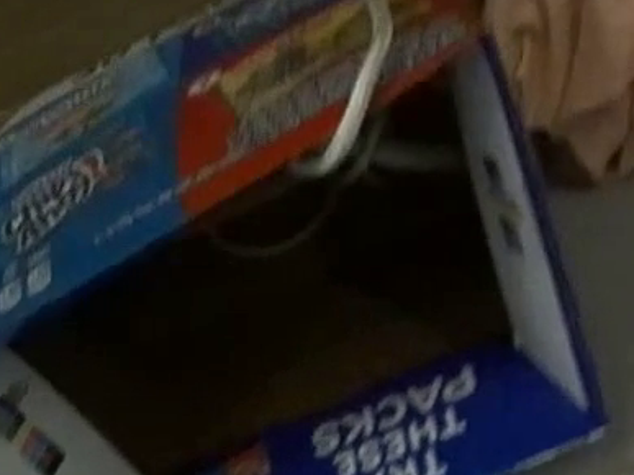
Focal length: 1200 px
The surface at (313,71) vs the surface at (267,223), which is nearer the lens? Reply in plain English.
Of the surface at (267,223) and the surface at (313,71), the one nearer the lens is the surface at (313,71).

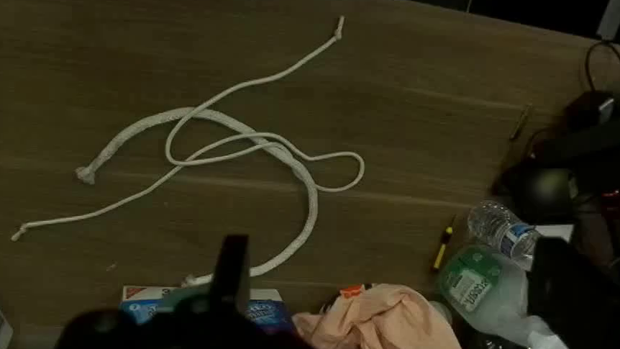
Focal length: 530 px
The surface at (19,103) vs the surface at (435,319), which is nearer the lens? Reply in plain English.
Of the surface at (435,319) and the surface at (19,103), the one nearer the lens is the surface at (19,103).

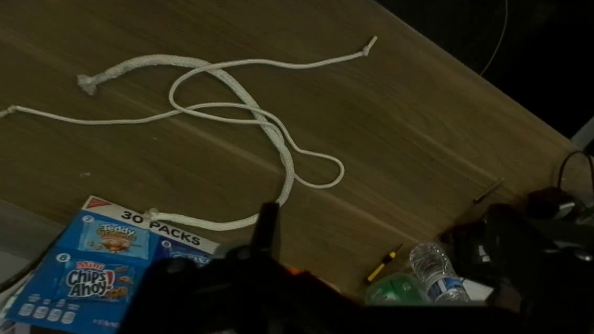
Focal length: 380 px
The surface at (482,211) vs the surface at (513,36), which is nearer the lens? Reply in plain English.
Of the surface at (513,36) and the surface at (482,211), the one nearer the lens is the surface at (482,211).

